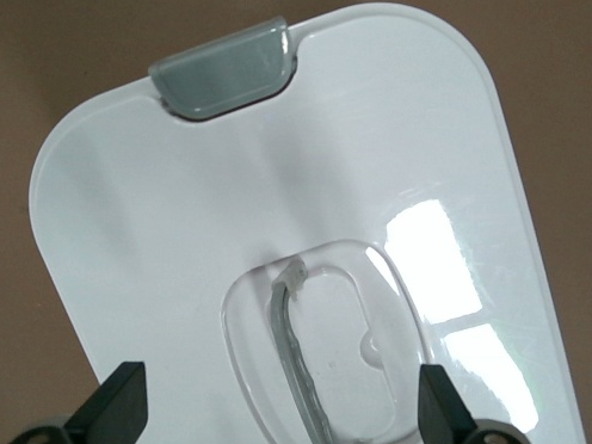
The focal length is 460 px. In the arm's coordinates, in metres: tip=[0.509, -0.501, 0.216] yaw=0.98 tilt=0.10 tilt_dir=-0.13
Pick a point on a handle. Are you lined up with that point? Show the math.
Handle: at (310, 392)
Going straight down, the gripper lands at: (285, 319)
Gap right in the picture ≈ 0.013 m
Gap up in the picture ≈ -0.042 m
Picture right, in the arm's axes = (cos(yaw), sin(yaw)) = (cos(0.98), sin(0.98)) = (0.557, 0.830)
Picture up, in the arm's axes = (-sin(yaw), cos(yaw)) = (-0.830, 0.557)
Move = gap right × picture right + gap up × picture up = 0.013 × (0.557, 0.830) + (-0.042) × (-0.830, 0.557) = (0.042, -0.013) m
Target = tip + move = (0.509, -0.501) + (0.042, -0.013) = (0.551, -0.514) m
Distance to move = √(0.042² + (-0.013)²) = 0.044 m
Lined up (within 0.02 m)? 0.044 ≥ 0.02, so no
